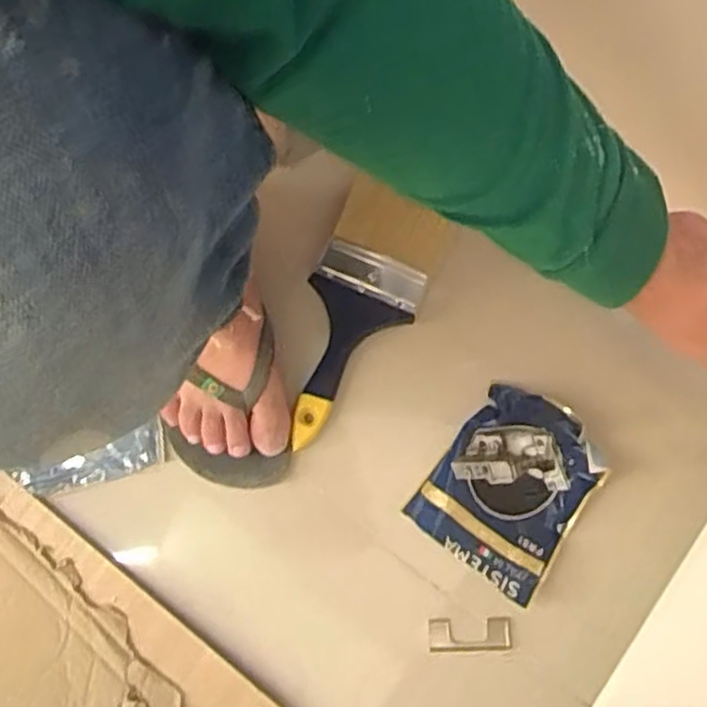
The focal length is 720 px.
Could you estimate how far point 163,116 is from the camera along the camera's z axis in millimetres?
193

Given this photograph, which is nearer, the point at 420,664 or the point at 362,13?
the point at 362,13

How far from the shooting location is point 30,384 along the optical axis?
0.578 feet

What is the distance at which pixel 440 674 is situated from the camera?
0.557 meters

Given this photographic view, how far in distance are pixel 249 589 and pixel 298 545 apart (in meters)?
0.053

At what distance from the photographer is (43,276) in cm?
16.3

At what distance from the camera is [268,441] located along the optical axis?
1.906 ft

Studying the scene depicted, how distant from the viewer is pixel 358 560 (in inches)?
23.42

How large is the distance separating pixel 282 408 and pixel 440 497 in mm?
146

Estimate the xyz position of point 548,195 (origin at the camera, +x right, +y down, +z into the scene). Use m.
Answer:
(0.084, -0.068, 0.310)

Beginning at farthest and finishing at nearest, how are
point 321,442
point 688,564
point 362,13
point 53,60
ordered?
point 321,442, point 688,564, point 362,13, point 53,60

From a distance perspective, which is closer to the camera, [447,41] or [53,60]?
[53,60]

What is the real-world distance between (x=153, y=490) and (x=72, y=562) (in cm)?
8.3

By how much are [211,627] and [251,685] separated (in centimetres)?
5.3

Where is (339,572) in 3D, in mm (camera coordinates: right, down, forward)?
(-12, 181, 593)

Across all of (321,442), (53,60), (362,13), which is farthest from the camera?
(321,442)

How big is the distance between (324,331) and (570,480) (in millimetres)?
238

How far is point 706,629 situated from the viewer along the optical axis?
50.4 cm

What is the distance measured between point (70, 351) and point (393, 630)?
0.469 m

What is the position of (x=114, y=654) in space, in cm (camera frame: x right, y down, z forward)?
(-18.5, 23.2, 55.4)

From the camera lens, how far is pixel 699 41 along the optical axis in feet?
1.194

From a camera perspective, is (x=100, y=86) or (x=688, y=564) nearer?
(x=100, y=86)

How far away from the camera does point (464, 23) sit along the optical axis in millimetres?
267
